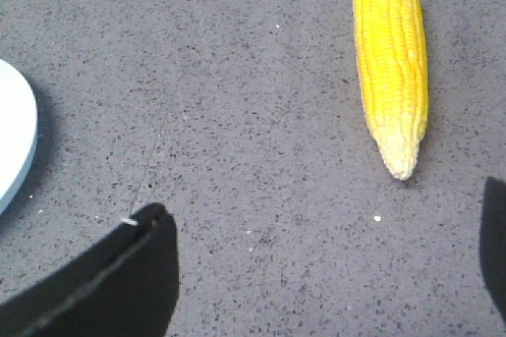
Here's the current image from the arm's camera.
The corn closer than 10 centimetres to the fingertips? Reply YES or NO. NO
